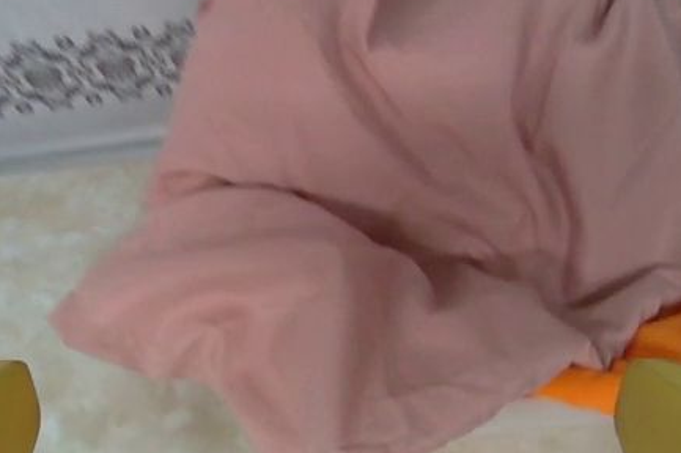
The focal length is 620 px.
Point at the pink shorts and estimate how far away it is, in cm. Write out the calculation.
Location: (450, 183)
Edge pixels: (176, 98), (645, 320)
Apparent size = sqrt((645 - 176)^2 + (320 - 98)^2) = 519 px
Actual size ≈ 26.6 cm
Distance from the camera = focal length * actual size / apparent size = 620 * 26.6 / 519 = 31.8 cm
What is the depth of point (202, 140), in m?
0.341
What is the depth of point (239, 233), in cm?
29.6
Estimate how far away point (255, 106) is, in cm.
32.9
